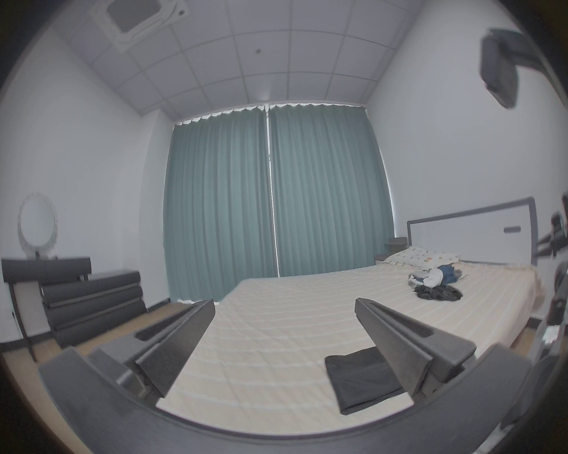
<question>camera to the point at (204, 176) distance pls
[centimeters] Digits only.</question>
<answer>196</answer>
<question>From this vantage point, how far off is the point at (294, 238) (centimeters)? Digits only.</question>
<answer>190</answer>
<question>Work out how far the point at (307, 215) is from the camera's viewpoint. [centimeters] Digits only.</question>
<answer>192</answer>
<question>What depth would a depth sensor at the camera report for the point at (243, 103) (centimeters)? Digits only.</question>
<answer>197</answer>
<question>Range to the point at (224, 101) (centimeters)? Digits only.</question>
<answer>184</answer>
<question>How much distance separates the camera from the point at (281, 106) (centimeters)? Digits only.</question>
<answer>206</answer>
